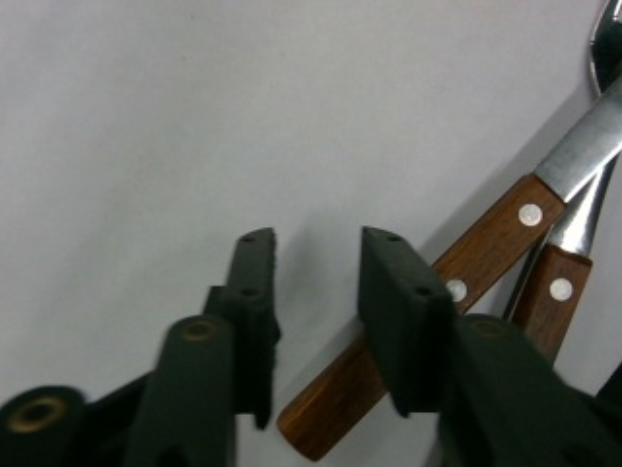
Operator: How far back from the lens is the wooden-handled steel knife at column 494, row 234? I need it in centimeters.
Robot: 12 centimeters
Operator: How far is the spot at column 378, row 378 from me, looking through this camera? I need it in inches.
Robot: 4 inches
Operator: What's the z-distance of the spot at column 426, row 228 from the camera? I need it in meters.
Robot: 0.12 meters
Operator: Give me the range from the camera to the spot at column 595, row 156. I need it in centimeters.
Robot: 12 centimeters
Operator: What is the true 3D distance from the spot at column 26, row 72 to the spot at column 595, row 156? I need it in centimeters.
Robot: 17 centimeters
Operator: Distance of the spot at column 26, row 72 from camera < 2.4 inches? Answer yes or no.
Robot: no
